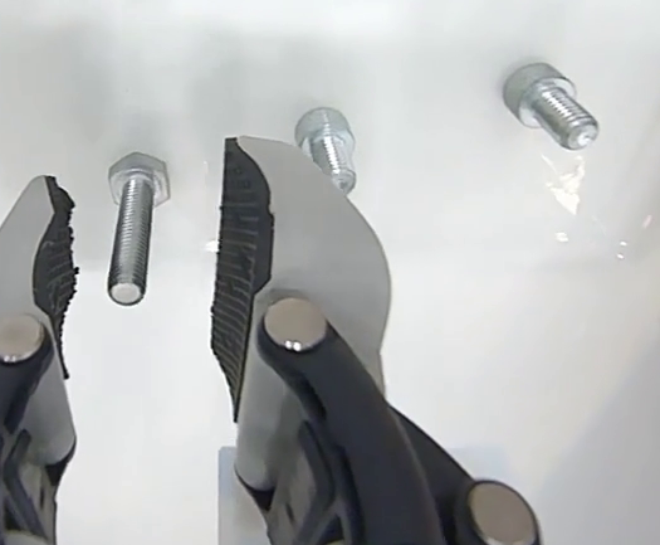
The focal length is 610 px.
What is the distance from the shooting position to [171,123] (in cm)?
13.1

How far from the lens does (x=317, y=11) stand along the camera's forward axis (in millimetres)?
119

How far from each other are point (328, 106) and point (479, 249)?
6.2 centimetres

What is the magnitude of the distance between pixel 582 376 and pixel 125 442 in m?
0.160

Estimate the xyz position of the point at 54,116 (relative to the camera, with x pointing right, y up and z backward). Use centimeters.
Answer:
(-6.4, 3.4, -12.5)

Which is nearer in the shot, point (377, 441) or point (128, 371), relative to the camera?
point (377, 441)

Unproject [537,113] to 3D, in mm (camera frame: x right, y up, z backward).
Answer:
(41, 32, -132)

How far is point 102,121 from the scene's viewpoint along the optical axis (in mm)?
128

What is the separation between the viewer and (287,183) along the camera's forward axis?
107 mm

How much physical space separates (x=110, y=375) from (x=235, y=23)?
0.126m

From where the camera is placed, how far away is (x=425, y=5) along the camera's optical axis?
122 mm

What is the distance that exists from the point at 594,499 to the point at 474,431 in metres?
0.047

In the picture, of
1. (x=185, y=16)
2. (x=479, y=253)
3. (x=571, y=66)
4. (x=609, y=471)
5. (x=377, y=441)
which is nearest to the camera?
(x=377, y=441)

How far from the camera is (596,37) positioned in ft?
0.437

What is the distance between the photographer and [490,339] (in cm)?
20.1

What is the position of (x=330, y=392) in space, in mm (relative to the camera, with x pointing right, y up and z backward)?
(-1, -16, -83)

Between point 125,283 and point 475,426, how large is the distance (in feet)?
0.539

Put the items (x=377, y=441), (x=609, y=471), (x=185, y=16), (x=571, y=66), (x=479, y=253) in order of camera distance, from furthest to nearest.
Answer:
(x=609, y=471) > (x=479, y=253) > (x=571, y=66) > (x=185, y=16) > (x=377, y=441)

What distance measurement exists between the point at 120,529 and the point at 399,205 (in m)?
0.206

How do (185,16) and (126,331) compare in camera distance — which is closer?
(185,16)

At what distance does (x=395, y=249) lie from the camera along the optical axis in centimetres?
16.9

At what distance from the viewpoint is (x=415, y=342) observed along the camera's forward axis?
7.79 inches

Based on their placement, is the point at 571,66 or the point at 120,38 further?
the point at 571,66
